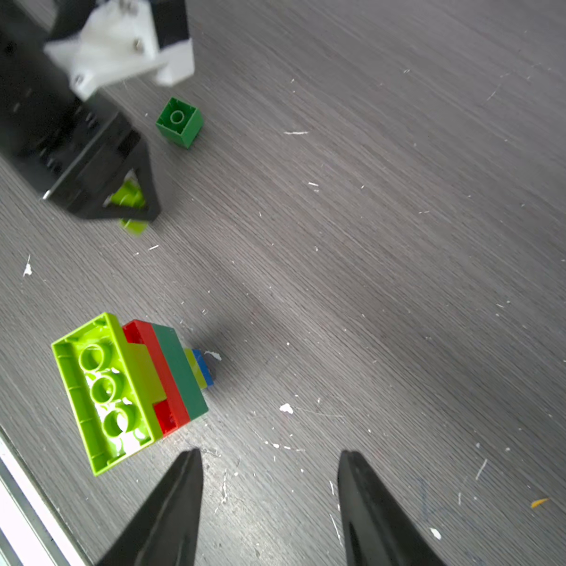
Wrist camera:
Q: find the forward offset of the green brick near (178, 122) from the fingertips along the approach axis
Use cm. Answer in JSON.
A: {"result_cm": 27.1}
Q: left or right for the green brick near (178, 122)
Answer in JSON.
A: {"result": "left"}
